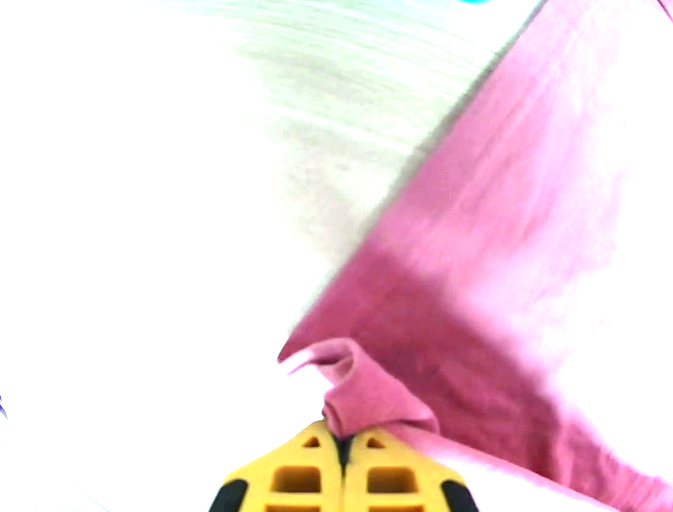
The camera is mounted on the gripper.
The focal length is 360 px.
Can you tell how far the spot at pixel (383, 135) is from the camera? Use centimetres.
It's about 12.9 centimeters away.
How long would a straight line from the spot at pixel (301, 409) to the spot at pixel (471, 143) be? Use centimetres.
Roughly 13.9 centimeters in a straight line.
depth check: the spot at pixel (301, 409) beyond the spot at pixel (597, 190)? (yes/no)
yes
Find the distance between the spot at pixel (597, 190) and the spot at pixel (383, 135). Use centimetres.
The distance is about 9.9 centimeters.
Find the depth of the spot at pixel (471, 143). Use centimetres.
Depth: 12.6 centimeters.
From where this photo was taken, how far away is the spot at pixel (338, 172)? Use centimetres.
13.3 centimeters or so.
